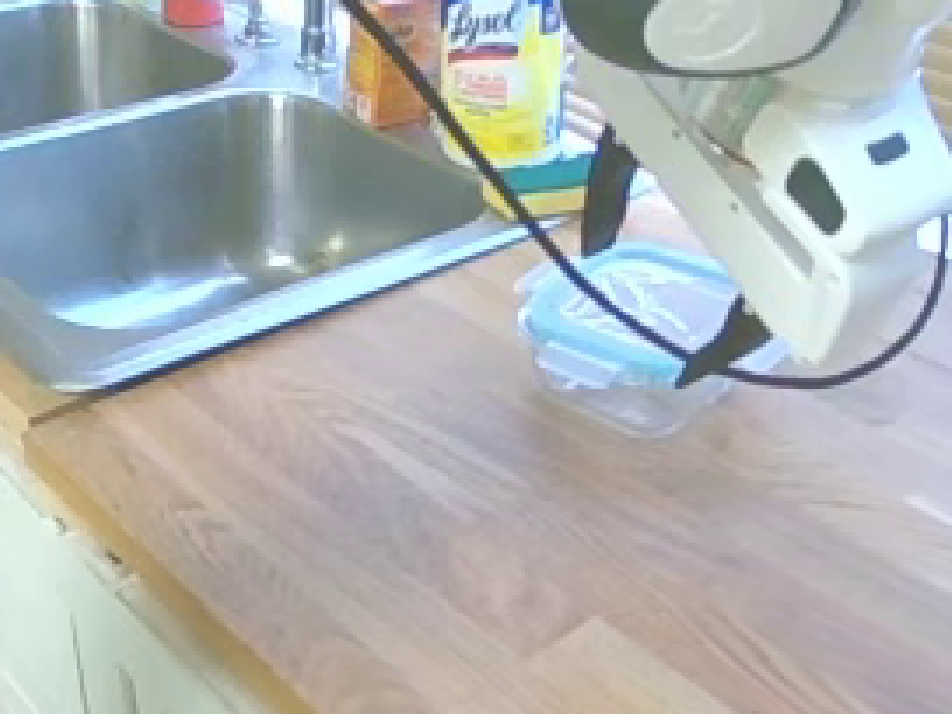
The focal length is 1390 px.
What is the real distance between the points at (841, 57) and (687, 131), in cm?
11.4
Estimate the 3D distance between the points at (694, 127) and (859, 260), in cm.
10.8
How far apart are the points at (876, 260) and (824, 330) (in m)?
0.041
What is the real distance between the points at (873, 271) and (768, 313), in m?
0.069
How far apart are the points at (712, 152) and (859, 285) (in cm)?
9.8
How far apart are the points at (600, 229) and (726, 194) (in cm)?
11.7
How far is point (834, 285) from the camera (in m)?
0.572
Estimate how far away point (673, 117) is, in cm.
63.4
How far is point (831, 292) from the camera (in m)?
0.578
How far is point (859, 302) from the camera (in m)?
0.568
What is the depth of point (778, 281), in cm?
61.0
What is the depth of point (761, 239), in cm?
61.1
